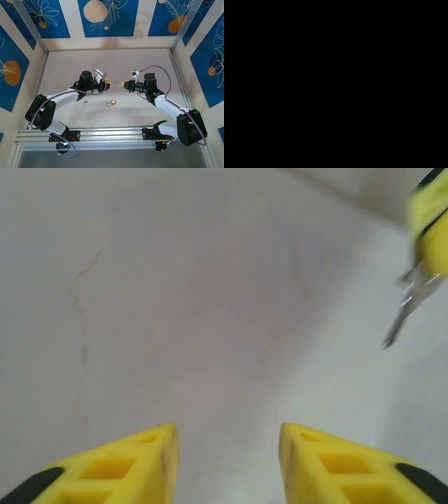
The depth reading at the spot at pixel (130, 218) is 35.9 cm.
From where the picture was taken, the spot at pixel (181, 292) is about 30.3 cm away.
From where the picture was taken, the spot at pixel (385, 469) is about 6.2 cm away.
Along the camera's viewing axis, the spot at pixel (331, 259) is 39.5 cm out.
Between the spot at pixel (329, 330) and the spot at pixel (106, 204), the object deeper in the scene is the spot at pixel (106, 204).
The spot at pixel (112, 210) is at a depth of 36.1 cm.
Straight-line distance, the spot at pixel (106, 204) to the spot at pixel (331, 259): 31.9 cm.
